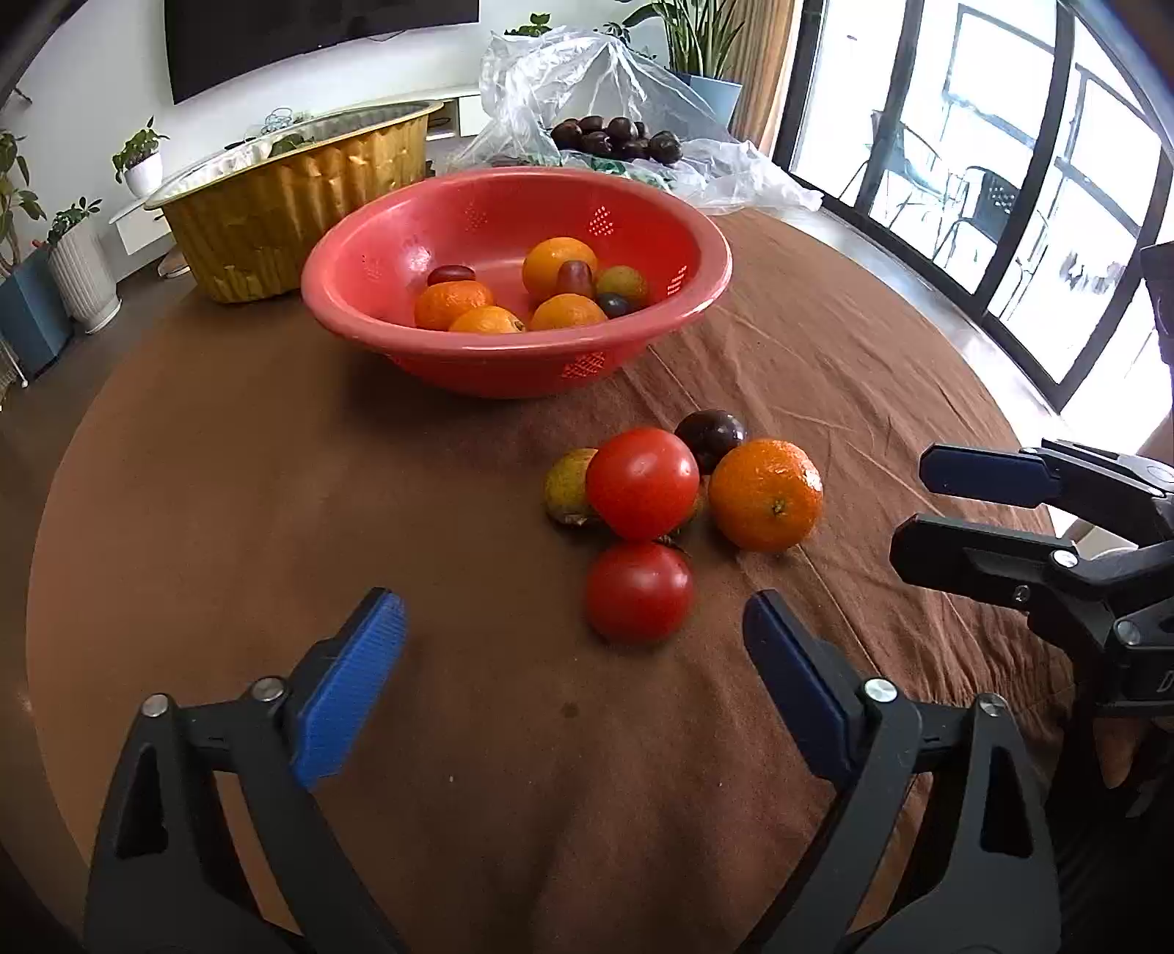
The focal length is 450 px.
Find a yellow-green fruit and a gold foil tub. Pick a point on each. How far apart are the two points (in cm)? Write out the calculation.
Yellow-green fruit: at (569, 483), depth ~ 14.8 cm
Gold foil tub: at (293, 205), depth ~ 19.7 cm
Difference in the image plane ~ 23.1 cm
Depth difference = 19.7 - 14.8 = 4.9 cm
Distance = sqrt(difference in the image plane**2 + depth difference**2) = sqrt(23.1**2 + 4.9**2) = 23.6 cm
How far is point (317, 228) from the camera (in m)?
0.220
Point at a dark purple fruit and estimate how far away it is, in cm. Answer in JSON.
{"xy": [709, 436], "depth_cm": 16.3}
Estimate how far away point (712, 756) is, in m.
0.114
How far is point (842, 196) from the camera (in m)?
1.816
